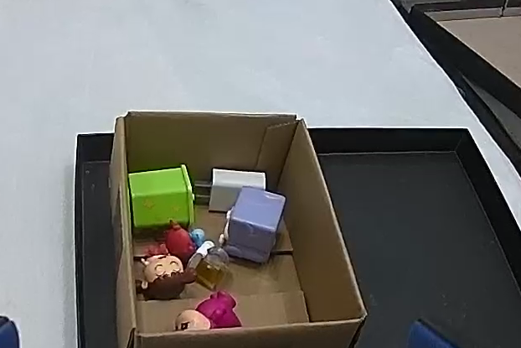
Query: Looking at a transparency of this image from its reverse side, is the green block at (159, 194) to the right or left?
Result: right
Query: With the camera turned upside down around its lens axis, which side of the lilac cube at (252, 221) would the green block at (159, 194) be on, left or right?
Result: right
